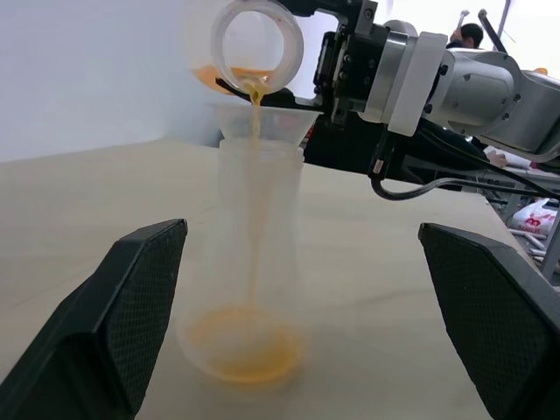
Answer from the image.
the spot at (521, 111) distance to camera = 24 cm.
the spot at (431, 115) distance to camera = 24 cm.
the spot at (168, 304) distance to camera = 8 cm.
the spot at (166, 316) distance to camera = 8 cm.
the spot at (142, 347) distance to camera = 7 cm.
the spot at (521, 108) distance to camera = 24 cm.
